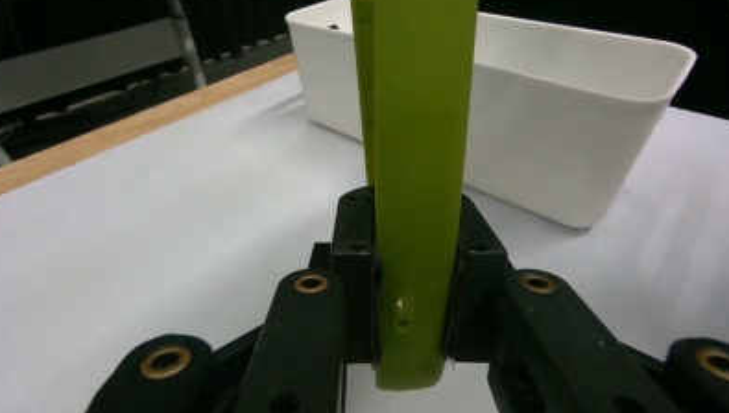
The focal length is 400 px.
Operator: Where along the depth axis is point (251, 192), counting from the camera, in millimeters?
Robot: 306
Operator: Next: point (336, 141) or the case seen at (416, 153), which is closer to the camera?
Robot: case seen at (416, 153)
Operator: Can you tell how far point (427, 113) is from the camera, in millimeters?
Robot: 67
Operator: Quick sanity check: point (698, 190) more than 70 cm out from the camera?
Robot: No
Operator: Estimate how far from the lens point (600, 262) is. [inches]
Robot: 9.4
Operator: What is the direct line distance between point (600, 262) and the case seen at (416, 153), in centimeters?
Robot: 21.9
